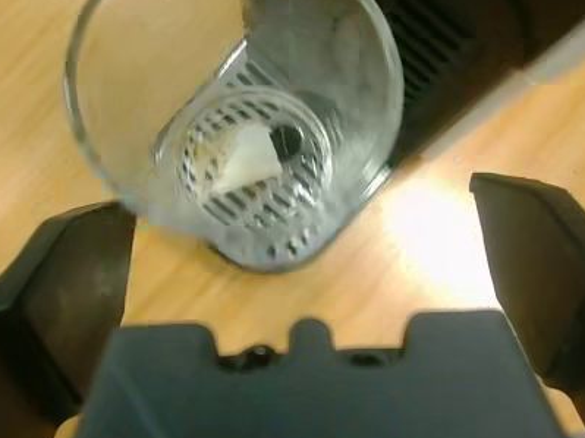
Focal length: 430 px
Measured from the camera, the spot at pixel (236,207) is 6.8 inches away.
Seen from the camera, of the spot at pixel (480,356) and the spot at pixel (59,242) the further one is the spot at pixel (59,242).
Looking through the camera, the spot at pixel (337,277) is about 7.8 inches away.
